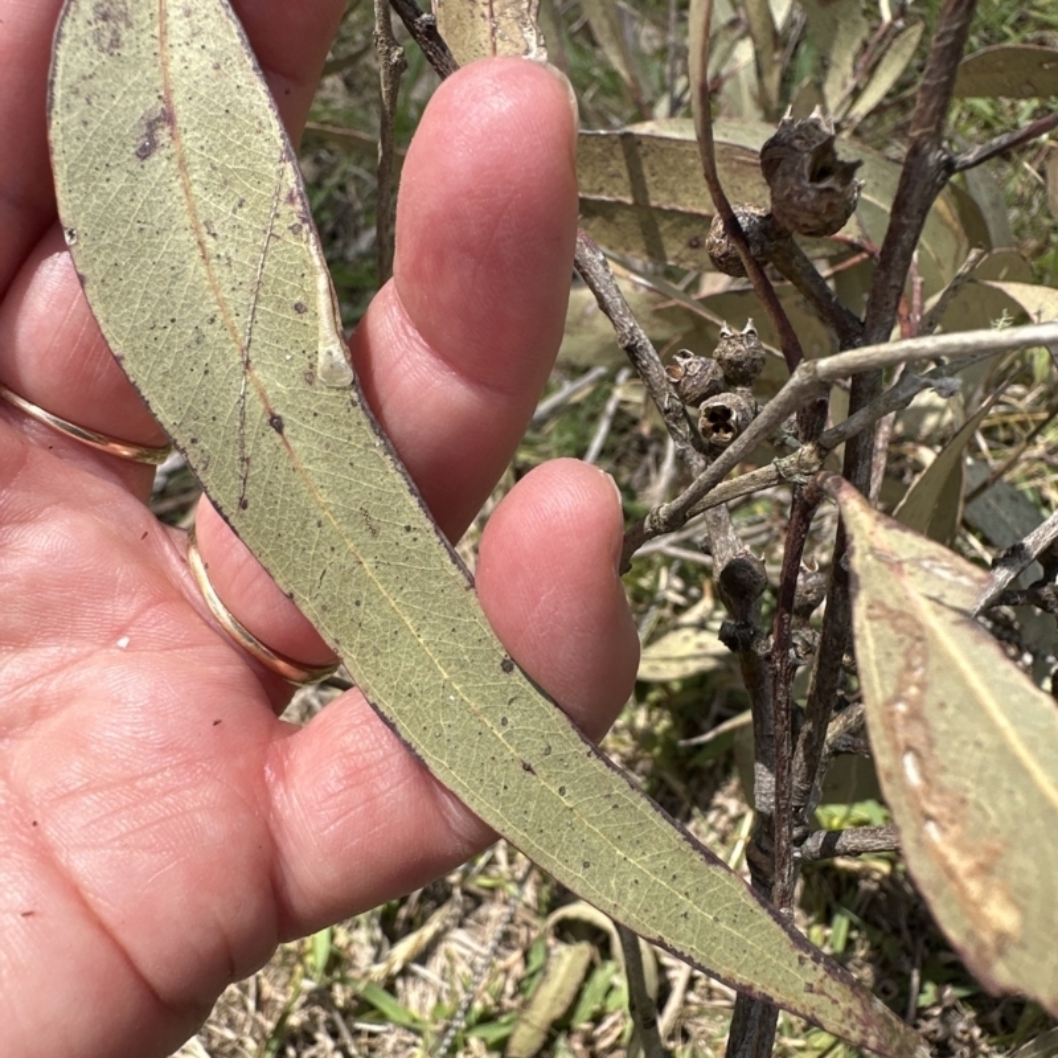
What depth does the camera see the thin twig at pixel [783, 689] at in cm?
Answer: 18 cm from the camera.
how far past the woody gum nut at pixel [810, 177] is the point at [345, 720], depth-wise
Give it in cm.
Answer: 7 cm behind.
Can you tell if the point at [50, 791] is more than 14 cm away from the camera? (yes/no)
Answer: yes
Range to the point at [64, 844] in cm?
Answer: It's about 21 cm away.
I want to know how far the point at [406, 319] is from the camera. Give it in cm.
Answer: Roughly 20 cm.
How far apart are the point at [50, 791] and the woody gum nut at pixel [810, 177] in real space, point to point in cm?
Answer: About 13 cm apart.
Any idea how far the point at [64, 844] is from the thin twig at pixel [783, 689] in cm?
Answer: Approximately 10 cm.
